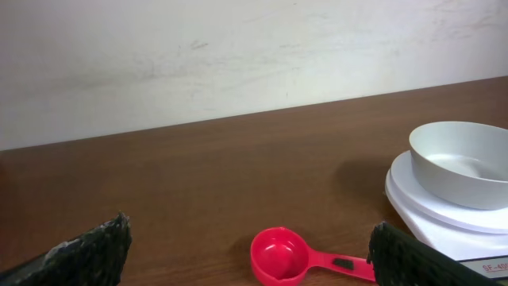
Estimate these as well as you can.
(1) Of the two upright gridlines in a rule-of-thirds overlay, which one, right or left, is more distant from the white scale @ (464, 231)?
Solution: Left.
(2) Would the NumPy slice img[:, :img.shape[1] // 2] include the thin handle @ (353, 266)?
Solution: No.
